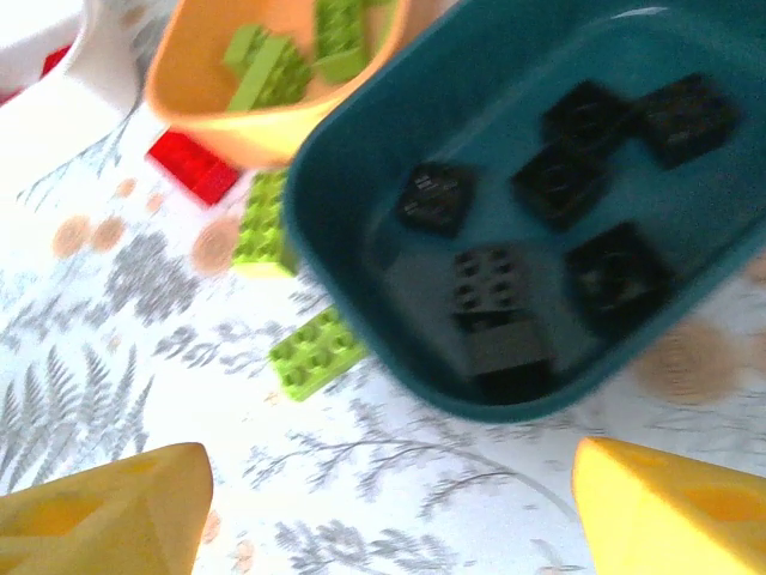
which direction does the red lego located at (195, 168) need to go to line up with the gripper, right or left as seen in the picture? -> right
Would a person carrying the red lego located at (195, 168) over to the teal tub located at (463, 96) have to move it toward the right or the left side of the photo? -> right
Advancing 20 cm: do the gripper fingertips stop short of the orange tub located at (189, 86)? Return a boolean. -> true
